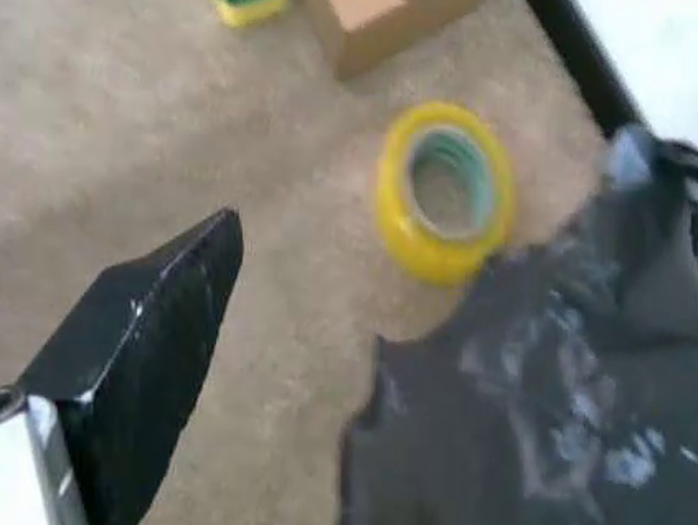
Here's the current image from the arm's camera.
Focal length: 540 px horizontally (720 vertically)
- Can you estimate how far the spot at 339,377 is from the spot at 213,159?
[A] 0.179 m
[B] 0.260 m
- A
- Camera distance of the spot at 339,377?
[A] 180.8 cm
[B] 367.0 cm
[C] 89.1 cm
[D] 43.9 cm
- D
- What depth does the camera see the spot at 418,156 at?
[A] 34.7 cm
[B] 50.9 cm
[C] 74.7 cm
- B
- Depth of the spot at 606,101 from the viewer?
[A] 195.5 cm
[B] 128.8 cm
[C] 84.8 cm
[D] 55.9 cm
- D
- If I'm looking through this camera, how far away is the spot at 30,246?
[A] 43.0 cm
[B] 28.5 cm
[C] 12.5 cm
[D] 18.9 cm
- A
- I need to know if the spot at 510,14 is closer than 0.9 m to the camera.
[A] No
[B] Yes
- B
